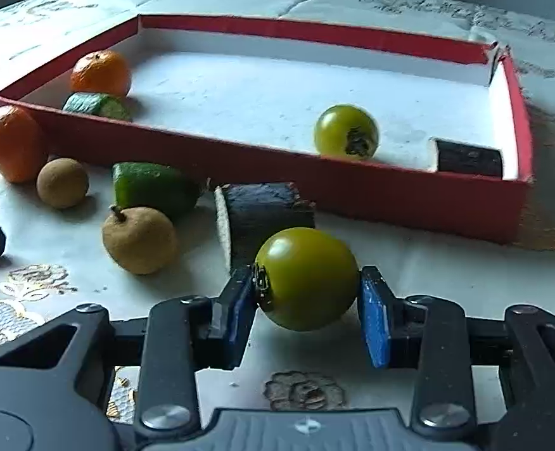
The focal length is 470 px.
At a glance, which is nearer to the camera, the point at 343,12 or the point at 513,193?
the point at 513,193

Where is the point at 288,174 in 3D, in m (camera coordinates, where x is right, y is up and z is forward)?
(0.005, 0.023, 0.210)

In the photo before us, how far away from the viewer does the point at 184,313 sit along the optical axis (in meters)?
0.095

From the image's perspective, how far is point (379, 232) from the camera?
0.213m

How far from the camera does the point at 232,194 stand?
18.3 centimetres

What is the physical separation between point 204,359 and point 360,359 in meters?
0.079

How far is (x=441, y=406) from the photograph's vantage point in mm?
62

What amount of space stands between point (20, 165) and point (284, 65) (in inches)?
8.59

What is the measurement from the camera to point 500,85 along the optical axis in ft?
0.976

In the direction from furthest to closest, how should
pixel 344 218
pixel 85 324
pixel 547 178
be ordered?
pixel 547 178 > pixel 344 218 > pixel 85 324

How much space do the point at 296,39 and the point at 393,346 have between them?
321 millimetres

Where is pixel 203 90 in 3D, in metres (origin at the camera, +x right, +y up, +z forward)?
(-0.054, 0.096, 0.328)

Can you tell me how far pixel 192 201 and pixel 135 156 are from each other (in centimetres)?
4.6

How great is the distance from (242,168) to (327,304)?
0.334ft

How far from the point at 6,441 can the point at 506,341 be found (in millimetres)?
87

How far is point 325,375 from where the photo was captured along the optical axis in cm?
15.5

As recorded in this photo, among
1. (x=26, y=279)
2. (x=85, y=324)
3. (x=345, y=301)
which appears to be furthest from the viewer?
(x=26, y=279)

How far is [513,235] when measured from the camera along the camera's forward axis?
199mm

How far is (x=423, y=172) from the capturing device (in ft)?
0.623

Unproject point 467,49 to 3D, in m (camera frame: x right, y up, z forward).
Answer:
(0.146, 0.132, 0.324)

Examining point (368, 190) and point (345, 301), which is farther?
point (368, 190)

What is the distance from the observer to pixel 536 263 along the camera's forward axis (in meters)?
0.194

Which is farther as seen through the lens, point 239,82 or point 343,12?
point 343,12
